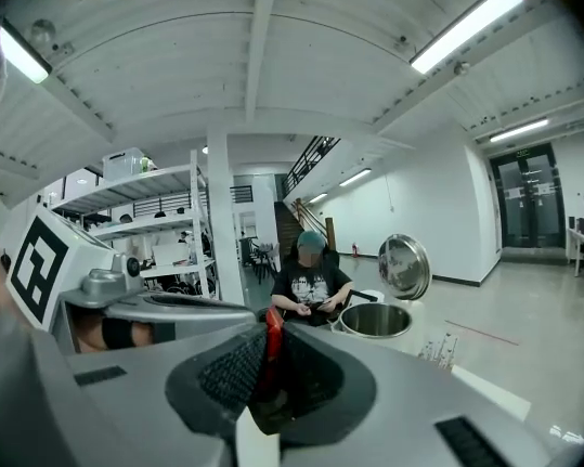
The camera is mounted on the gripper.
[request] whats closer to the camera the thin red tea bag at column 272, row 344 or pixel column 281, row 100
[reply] thin red tea bag at column 272, row 344
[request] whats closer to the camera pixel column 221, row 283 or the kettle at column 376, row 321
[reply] kettle at column 376, row 321
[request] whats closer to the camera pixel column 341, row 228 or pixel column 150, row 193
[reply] pixel column 150, row 193
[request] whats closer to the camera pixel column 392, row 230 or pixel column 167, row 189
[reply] pixel column 167, row 189
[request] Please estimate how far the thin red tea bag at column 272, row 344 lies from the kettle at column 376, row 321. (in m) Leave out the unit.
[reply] 0.30
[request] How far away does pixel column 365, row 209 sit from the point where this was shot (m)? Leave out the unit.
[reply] 4.56
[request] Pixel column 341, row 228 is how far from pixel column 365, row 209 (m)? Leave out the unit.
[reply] 1.34
